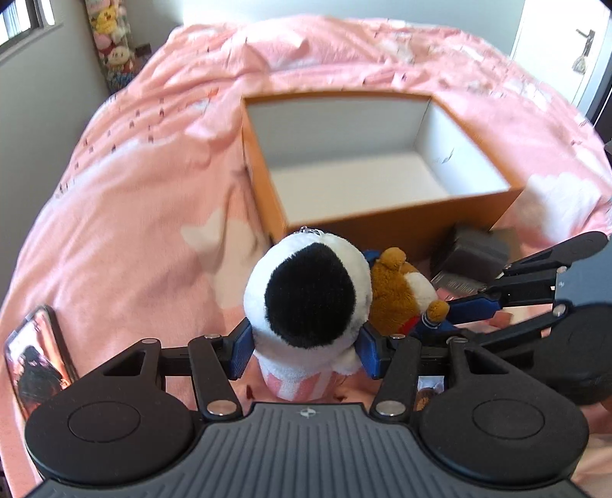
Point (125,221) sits 19.5 centimeters from the camera.
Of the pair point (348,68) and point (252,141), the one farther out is point (348,68).
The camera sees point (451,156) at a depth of 35.8 centimeters.
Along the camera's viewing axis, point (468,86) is 56.3 centimeters out.
